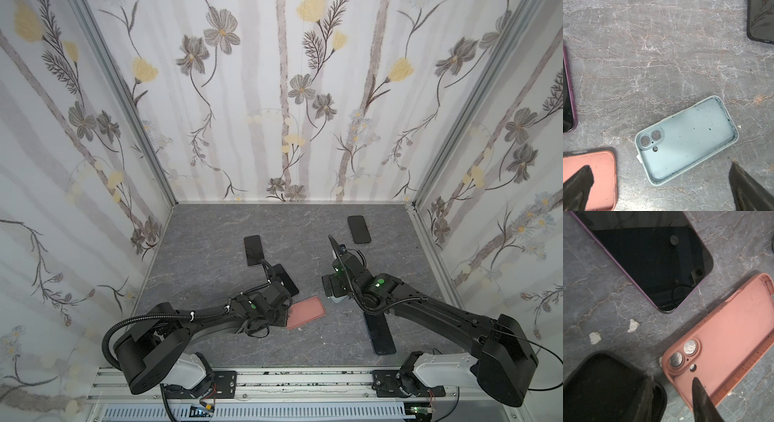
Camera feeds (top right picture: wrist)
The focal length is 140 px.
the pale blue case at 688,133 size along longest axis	15.4 centimeters
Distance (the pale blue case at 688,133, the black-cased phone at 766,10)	27.5 centimeters
